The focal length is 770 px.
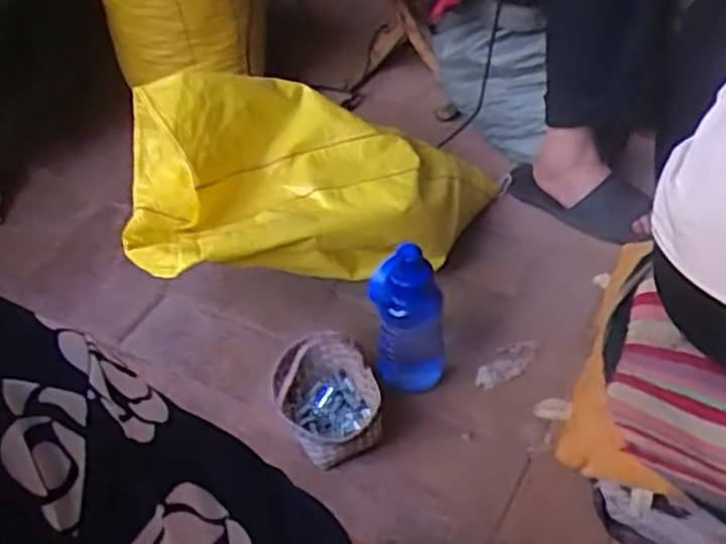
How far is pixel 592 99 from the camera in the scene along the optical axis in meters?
1.093

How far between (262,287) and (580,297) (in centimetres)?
45.5

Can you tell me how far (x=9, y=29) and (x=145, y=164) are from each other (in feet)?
0.942

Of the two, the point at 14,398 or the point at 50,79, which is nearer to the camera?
the point at 14,398

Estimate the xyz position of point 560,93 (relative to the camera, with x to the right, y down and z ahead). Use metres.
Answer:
(0.296, -0.268, 1.149)

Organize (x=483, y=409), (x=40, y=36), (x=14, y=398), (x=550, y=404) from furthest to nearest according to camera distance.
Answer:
(x=40, y=36), (x=483, y=409), (x=550, y=404), (x=14, y=398)

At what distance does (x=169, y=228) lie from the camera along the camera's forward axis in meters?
0.972

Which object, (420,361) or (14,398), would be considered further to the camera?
(420,361)

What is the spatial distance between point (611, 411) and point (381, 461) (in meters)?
0.345

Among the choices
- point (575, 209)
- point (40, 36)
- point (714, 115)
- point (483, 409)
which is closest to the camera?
point (714, 115)

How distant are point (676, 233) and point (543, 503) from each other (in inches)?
16.94

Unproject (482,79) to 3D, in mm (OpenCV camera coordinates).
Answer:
(191, -308, 1224)

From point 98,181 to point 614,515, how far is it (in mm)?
864

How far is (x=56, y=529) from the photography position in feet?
0.666

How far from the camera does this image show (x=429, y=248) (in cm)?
100.0

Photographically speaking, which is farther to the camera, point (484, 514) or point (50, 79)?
point (50, 79)

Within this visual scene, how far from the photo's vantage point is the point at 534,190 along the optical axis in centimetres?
124.4

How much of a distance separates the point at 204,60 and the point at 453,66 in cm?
40.9

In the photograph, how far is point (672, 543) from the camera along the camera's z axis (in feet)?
2.658

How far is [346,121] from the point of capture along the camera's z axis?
40.35 inches

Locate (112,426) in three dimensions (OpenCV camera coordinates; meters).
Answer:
(-0.073, 0.045, 0.224)

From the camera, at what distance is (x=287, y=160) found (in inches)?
40.17

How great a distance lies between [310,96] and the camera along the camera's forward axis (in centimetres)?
100.7
